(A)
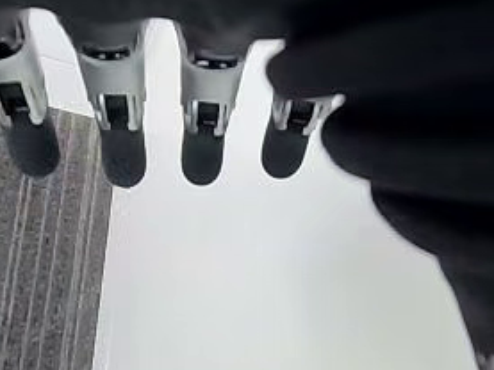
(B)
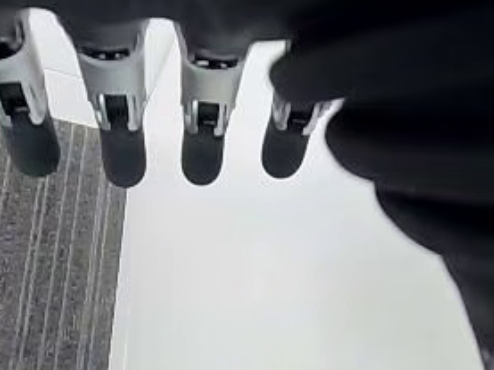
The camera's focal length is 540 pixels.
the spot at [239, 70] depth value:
147 mm
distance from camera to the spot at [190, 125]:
165 mm
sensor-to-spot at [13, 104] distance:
136 mm
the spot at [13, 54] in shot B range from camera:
115 mm
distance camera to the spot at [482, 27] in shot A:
54 mm
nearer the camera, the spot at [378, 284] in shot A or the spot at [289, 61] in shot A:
the spot at [289, 61] in shot A
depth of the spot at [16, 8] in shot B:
88 mm
